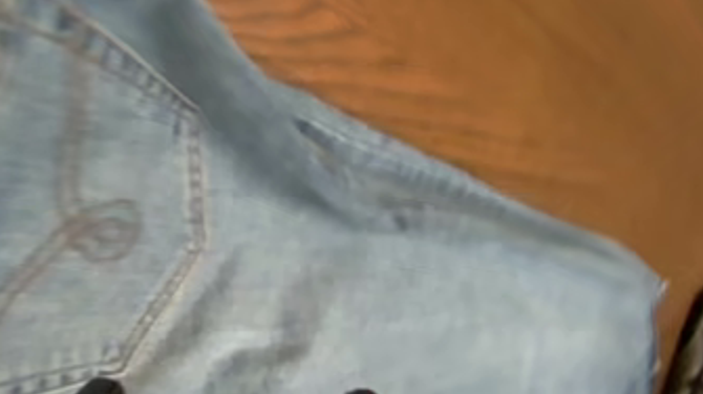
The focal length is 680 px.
Which is closer to where the photo was taken from, the spot at <559, 290> or the spot at <349, 319>?
[A] the spot at <349, 319>
[B] the spot at <559, 290>
[A] the spot at <349, 319>
Okay, how far behind the spot at <160, 258> does the spot at <676, 74> sit?
[A] 20.2 inches
[B] 12.4 inches
[A] 20.2 inches
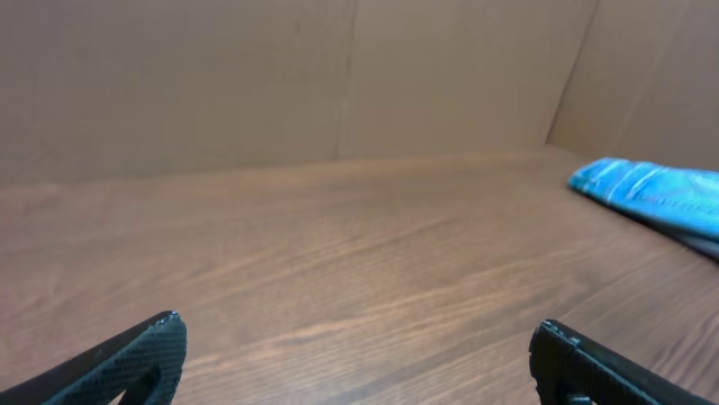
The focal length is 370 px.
Which is closer to where the photo was taken from, the spot at <516, 55> or the spot at <256, 69>?
[A] the spot at <516, 55>
[B] the spot at <256, 69>
[B] the spot at <256, 69>
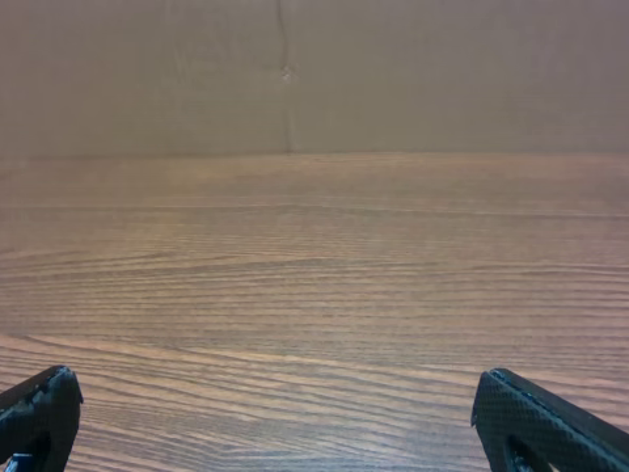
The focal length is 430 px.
Which is closer to where the photo was taken from, the spot at <324, 311> or the spot at <100, 401>?
[A] the spot at <324, 311>
[B] the spot at <100, 401>
[B] the spot at <100, 401>
